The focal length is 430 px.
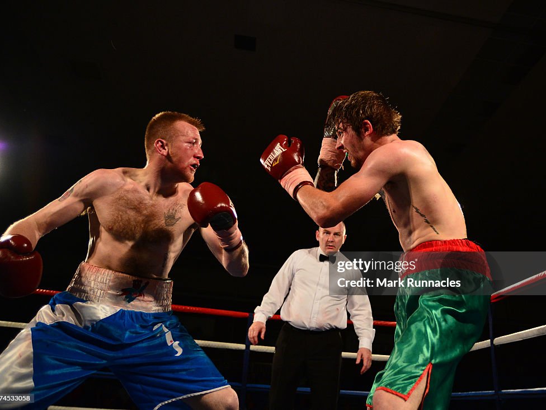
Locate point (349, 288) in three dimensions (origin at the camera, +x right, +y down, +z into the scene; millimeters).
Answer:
(539, 586, 3002)

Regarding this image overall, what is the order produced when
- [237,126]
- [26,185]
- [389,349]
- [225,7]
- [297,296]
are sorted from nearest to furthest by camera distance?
[297,296]
[225,7]
[237,126]
[26,185]
[389,349]

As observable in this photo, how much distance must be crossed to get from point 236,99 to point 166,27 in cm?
137

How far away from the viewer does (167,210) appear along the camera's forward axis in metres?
2.01

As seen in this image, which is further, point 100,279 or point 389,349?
point 389,349

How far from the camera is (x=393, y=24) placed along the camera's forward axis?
3998 mm

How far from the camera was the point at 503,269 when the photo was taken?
9086 mm

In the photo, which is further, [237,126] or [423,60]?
[237,126]

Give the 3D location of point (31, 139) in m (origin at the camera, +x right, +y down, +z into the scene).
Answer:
(-3.65, -0.98, 6.46)

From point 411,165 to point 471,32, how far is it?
10.8ft

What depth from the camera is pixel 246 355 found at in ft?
8.95

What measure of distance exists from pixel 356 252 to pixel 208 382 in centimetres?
794

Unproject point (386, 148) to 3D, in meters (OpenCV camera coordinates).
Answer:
(0.40, -0.20, 1.50)

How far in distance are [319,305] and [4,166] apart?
21.7 ft

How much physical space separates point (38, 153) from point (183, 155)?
5771 mm

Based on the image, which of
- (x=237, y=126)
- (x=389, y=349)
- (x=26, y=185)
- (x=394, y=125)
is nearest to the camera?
(x=394, y=125)

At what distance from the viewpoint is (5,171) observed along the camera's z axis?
7285 millimetres

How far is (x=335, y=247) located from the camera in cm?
309

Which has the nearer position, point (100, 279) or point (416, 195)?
point (416, 195)

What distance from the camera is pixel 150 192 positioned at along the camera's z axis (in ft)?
6.68

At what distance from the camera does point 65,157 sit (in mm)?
6961

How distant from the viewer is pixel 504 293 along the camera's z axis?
7.48ft

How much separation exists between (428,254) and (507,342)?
4.41ft
